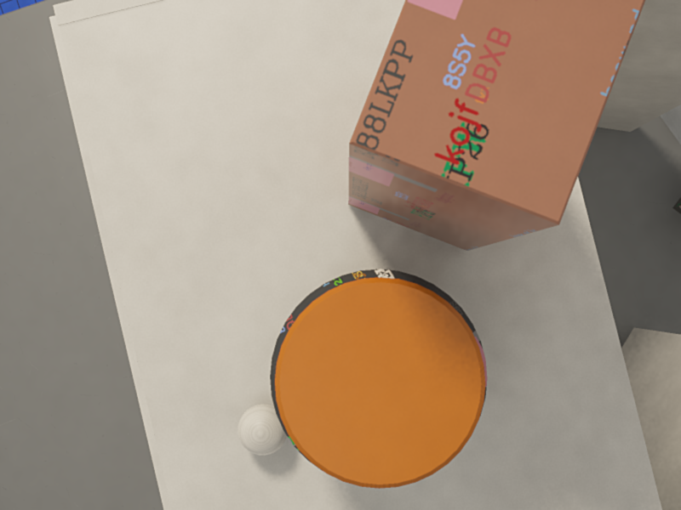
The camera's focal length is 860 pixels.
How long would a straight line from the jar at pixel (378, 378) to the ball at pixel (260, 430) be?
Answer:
11.2 centimeters
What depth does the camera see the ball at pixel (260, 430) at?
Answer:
42.6 centimeters
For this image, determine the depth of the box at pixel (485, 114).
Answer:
25.7 centimeters
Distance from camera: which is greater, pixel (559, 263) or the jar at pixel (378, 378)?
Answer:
Pixel (559, 263)
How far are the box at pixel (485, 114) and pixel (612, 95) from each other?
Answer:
60.3 centimeters
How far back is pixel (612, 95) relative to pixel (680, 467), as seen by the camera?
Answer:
14.9 centimeters
